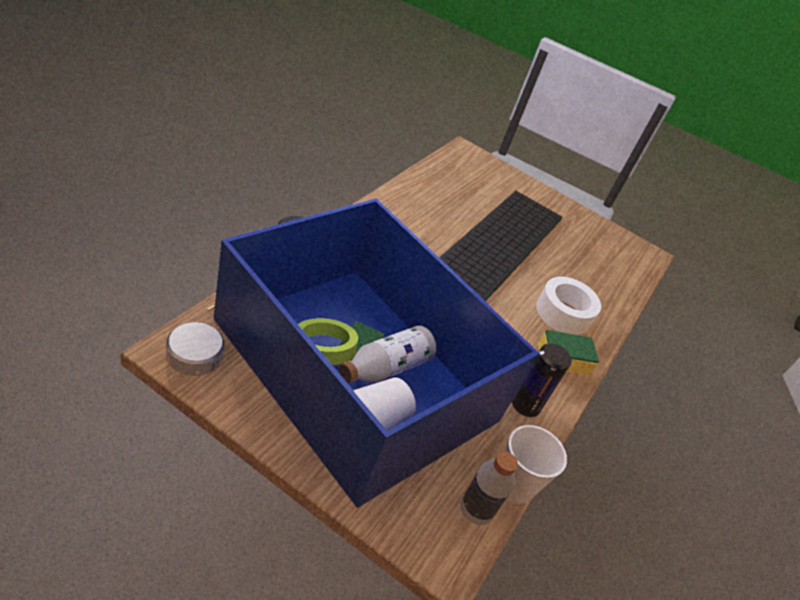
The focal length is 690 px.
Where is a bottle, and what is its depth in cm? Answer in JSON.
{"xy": [489, 489], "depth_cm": 92.7}
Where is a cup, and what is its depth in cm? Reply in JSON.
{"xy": [535, 458], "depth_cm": 104.2}
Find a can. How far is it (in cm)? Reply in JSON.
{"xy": [194, 349], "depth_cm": 103.5}
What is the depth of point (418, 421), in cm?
87.7
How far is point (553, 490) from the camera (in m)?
1.927
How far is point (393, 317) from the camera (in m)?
1.242
